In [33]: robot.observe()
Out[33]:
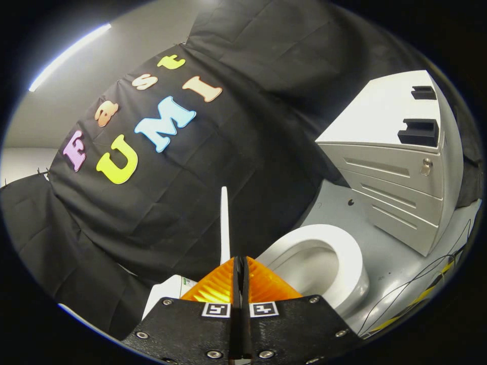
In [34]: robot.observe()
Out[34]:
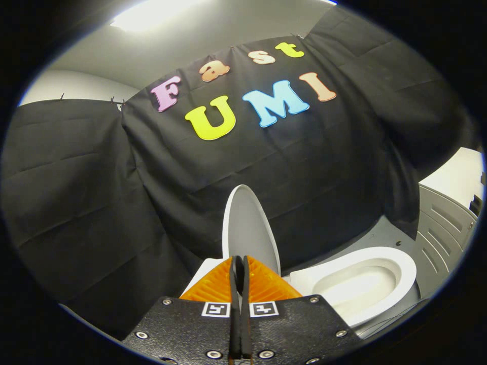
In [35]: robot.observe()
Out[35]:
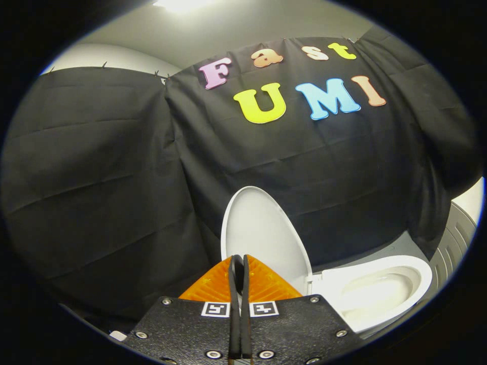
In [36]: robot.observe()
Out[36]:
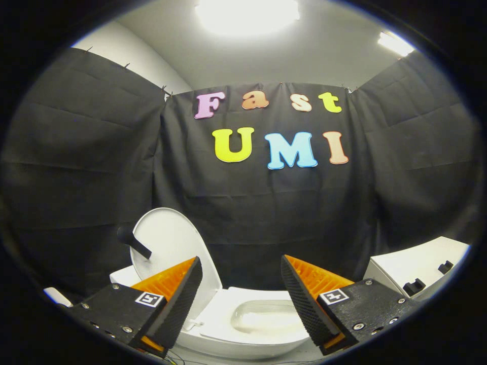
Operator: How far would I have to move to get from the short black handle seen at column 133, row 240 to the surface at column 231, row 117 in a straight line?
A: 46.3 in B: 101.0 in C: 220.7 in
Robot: A: 46.3 in
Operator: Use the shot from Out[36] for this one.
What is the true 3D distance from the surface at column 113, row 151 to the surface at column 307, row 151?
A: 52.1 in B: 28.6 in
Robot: A: 52.1 in
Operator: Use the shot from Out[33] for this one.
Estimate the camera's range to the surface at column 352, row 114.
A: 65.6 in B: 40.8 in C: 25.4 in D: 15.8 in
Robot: D: 15.8 in
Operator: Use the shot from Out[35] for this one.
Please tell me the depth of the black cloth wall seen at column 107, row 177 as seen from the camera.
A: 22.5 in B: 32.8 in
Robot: A: 22.5 in
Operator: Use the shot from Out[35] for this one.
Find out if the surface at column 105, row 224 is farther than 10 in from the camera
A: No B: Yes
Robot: B: Yes
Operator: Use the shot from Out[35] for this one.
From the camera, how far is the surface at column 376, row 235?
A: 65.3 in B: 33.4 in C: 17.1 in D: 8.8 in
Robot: B: 33.4 in
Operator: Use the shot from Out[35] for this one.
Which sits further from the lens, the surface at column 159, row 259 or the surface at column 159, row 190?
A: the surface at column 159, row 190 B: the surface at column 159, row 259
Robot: A: the surface at column 159, row 190
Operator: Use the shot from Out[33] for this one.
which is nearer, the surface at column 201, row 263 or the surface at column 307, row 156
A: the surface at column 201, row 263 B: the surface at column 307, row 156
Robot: A: the surface at column 201, row 263
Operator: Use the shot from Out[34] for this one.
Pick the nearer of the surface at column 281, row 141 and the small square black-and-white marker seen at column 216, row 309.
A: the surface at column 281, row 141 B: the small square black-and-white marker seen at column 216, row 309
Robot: B: the small square black-and-white marker seen at column 216, row 309
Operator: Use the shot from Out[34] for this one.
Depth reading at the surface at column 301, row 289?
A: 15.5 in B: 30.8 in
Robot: A: 15.5 in
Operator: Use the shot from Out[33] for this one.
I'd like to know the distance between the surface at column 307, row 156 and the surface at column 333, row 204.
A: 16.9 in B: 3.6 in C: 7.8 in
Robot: A: 16.9 in
